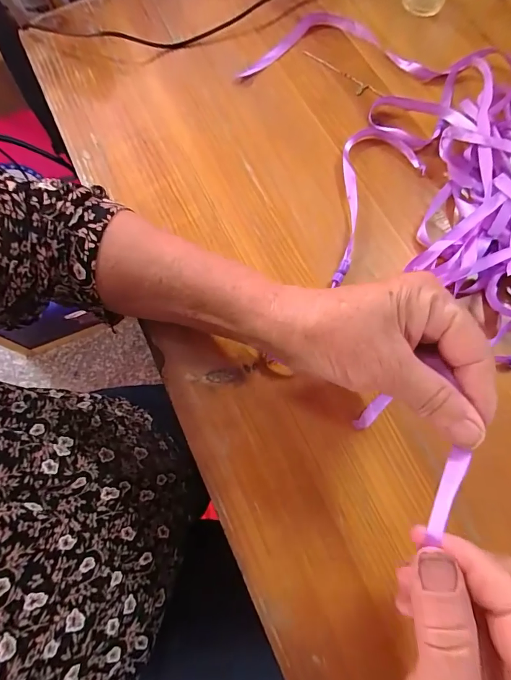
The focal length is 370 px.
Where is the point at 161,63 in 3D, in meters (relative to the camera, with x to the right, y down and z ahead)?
(-0.093, -0.286, 0.391)

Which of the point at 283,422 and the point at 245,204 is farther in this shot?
the point at 245,204

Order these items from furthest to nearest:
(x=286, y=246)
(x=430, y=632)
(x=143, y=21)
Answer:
(x=143, y=21) → (x=286, y=246) → (x=430, y=632)

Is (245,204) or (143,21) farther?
(143,21)

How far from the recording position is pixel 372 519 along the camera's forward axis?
0.237 meters

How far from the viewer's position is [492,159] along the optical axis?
298 millimetres

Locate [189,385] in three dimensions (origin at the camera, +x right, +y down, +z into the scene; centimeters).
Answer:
(-4.7, 3.4, 28.1)

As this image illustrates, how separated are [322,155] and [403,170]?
2.93 inches

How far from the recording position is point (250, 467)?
259 mm

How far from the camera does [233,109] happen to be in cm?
36.3

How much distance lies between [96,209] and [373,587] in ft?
0.988

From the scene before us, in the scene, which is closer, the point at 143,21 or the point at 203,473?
the point at 203,473

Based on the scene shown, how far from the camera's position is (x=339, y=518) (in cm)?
23.9

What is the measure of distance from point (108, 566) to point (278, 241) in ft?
0.956

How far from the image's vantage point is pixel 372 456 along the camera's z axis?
25.2cm

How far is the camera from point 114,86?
1.259 feet

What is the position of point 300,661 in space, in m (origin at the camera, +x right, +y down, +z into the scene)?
(0.029, 0.197, 0.222)

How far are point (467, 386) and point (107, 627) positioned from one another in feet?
1.044

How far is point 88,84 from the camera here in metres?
0.388

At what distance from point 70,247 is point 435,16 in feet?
1.485

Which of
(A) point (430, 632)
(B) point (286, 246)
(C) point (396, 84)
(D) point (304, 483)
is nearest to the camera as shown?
(A) point (430, 632)

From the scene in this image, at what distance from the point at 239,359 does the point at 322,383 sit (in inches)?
2.57

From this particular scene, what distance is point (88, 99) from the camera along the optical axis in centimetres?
38.3
